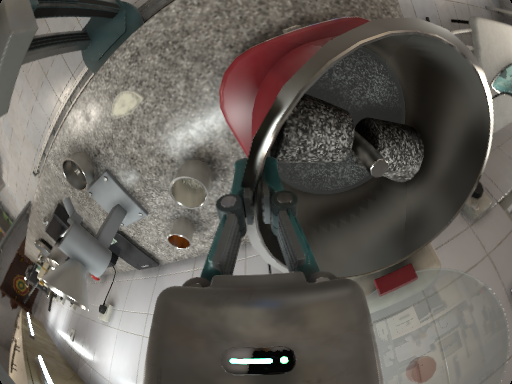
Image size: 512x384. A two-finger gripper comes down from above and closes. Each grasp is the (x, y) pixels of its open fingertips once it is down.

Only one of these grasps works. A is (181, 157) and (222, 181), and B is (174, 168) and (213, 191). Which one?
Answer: B

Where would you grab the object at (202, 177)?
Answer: [[171, 175], [213, 192]]

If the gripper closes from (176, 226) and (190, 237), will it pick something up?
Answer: No

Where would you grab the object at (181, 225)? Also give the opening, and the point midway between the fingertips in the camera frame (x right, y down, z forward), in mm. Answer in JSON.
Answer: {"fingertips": [[166, 227], [196, 238]], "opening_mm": 87, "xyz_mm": [-198, 110, 476]}

